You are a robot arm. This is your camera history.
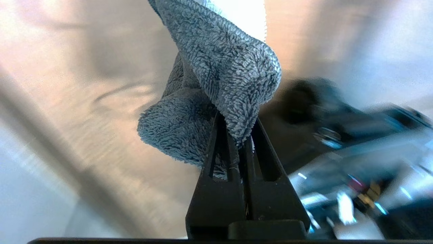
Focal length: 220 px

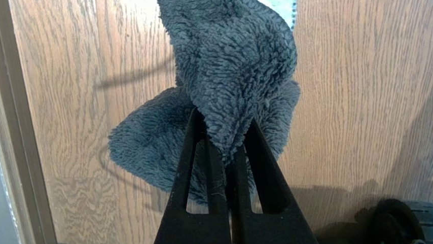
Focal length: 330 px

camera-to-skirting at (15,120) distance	0.443 m.
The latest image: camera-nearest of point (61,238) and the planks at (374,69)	The planks at (374,69).
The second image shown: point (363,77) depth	0.484 m.
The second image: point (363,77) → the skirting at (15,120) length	0.494 m.
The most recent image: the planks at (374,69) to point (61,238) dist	0.585 m.
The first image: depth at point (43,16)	0.335 m.
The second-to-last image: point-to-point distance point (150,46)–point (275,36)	0.250 m.
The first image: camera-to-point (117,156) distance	0.568 m.
